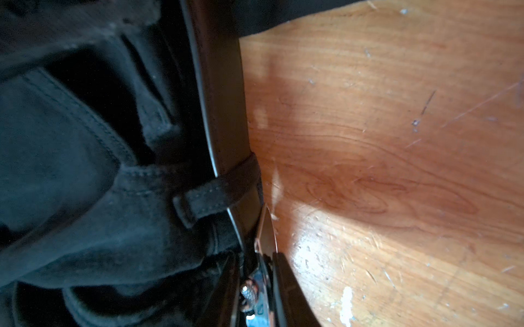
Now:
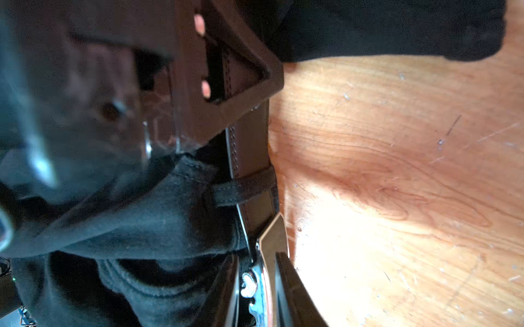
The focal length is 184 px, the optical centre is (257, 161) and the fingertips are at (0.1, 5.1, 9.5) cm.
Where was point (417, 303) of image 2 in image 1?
[405, 303]
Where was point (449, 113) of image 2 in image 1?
[422, 90]
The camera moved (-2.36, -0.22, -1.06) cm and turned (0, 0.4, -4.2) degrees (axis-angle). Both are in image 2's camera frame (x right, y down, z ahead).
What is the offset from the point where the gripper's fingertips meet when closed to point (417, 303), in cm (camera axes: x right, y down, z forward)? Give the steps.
In image 1: (405, 303)
Lens distortion: small
Without the rotation = (405, 303) rotated by (0, -0.4, 4.2) degrees = (392, 313)
Shift in x = 392 - 417 = -25 px
Pixels from centre = 392 - 257 = 135 px
Depth = (focal length * move right - pixels from centre * move ahead) / shift = (184 * (-2.36) - 135 * (-1.06)) / (-25) = (-434.24 - (-143.1)) / (-25) = -291.14 / (-25) = 11.6 cm
Right of the camera ~ 10.1 cm
Down from the camera ~ 8.4 cm
From the fingertips = (right, down, depth) - fingertips = (10.1, 8.4, 11.6) - (0.1, 5.1, 9.5) = (10.0, 3.3, 2.1) cm
Between the fingers? no
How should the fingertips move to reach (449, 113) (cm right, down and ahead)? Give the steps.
In image 1: (422, 90)
Lens distortion: small
Without the rotation = (422, 90) rotated by (0, -0.4, 4.2) degrees = (424, 103)
Shift in x = 424 - 449 = -25 px
Pixels from centre = 424 - 257 = 167 px
Depth = (focal length * move right - pixels from centre * move ahead) / shift = (184 * (-2.36) - 167 * (-1.06)) / (-25) = (-434.24 - (-177.02)) / (-25) = -257.22 / (-25) = 10.3 cm
Right of the camera ~ 10.8 cm
Down from the camera ~ -2.5 cm
From the fingertips = (right, down, depth) - fingertips = (10.8, -2.5, 10.3) - (0.1, 5.1, 9.5) = (10.7, -7.6, 0.8) cm
Between the fingers? no
